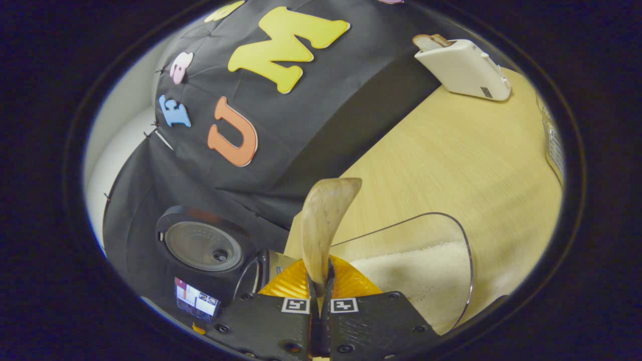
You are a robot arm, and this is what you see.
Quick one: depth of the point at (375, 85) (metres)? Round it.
0.37 metres.
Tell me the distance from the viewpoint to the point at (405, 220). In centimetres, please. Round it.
28 centimetres.
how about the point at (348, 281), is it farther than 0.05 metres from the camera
yes
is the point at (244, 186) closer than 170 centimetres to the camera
yes
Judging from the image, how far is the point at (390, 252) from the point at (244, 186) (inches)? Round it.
Close to 33 inches.
